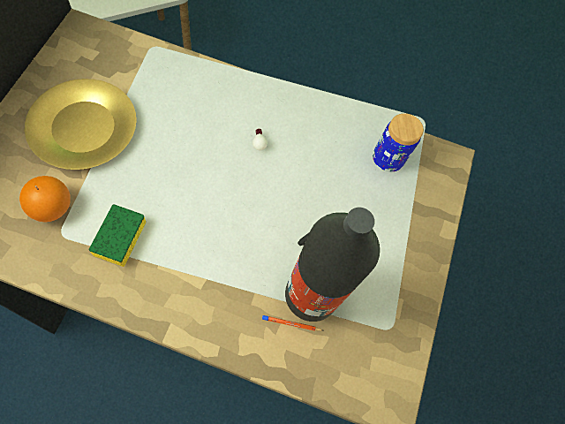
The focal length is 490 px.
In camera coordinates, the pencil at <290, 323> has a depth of 77 centimetres.
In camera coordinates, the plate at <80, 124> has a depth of 87 centimetres.
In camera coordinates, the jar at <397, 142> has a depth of 82 centimetres.
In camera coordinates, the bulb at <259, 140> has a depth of 87 centimetres.
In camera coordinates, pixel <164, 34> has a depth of 206 centimetres.
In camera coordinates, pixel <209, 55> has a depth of 204 centimetres.
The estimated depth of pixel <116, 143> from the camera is 86 centimetres.
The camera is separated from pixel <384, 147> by 85 centimetres.
